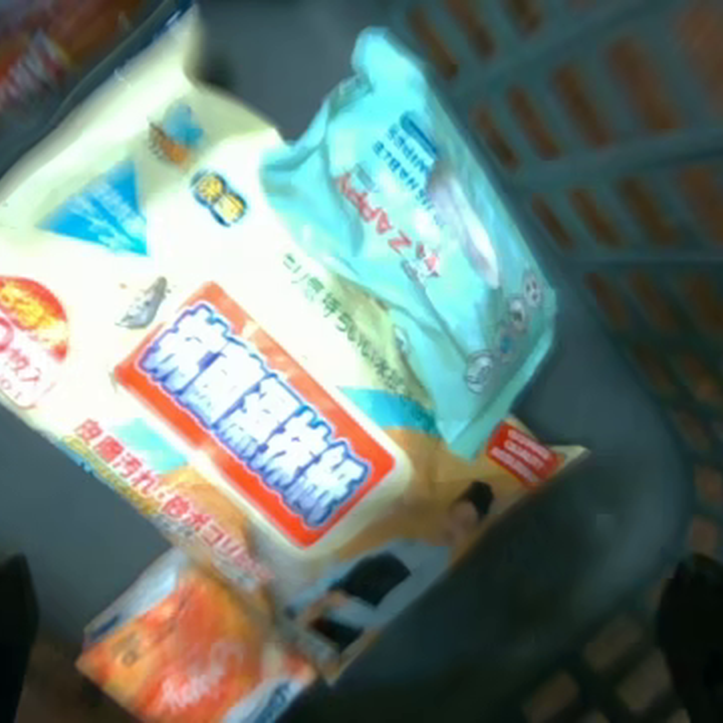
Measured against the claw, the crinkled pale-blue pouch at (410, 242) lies right.
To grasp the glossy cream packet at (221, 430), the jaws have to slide left.
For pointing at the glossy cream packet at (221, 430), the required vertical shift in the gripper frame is down.
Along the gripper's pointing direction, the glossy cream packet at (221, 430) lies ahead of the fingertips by 11 centimeters.
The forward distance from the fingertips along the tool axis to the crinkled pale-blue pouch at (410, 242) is 13 centimeters.
